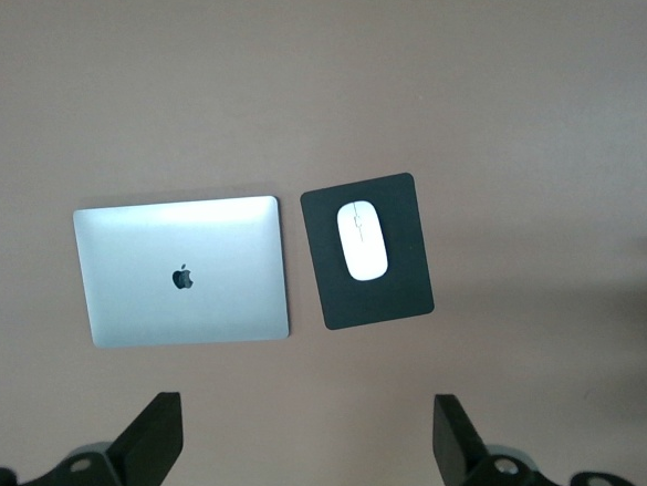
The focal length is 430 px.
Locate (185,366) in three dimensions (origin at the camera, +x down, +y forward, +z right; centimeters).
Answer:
(19.3, 66.4, -21.5)

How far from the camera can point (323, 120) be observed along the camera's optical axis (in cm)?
60.9

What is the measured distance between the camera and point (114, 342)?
660mm

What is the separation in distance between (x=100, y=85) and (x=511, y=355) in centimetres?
72.0

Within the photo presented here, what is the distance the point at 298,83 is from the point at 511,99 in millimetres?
298

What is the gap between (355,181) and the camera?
0.62 m

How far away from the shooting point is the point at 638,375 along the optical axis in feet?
2.04

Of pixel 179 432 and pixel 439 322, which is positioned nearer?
pixel 179 432

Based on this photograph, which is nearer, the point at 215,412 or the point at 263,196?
the point at 263,196

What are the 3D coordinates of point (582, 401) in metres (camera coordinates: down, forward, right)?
(0.241, 0.633, 0.395)

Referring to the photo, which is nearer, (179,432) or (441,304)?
(179,432)

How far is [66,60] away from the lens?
62.2cm

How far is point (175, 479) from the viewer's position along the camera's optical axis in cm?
68.9

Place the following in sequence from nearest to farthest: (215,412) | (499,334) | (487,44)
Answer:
1. (487,44)
2. (499,334)
3. (215,412)

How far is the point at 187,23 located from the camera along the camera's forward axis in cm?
60.6

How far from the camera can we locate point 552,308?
0.62 meters

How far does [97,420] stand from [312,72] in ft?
2.07

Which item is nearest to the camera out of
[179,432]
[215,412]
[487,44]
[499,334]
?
[179,432]

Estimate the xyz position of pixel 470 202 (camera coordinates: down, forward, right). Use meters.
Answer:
(-0.059, 0.610, 0.211)

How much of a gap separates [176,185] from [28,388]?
1.346ft

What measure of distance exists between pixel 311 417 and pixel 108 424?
12.87 inches

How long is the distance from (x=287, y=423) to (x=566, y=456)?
17.34 inches

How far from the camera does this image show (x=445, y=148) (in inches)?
23.77
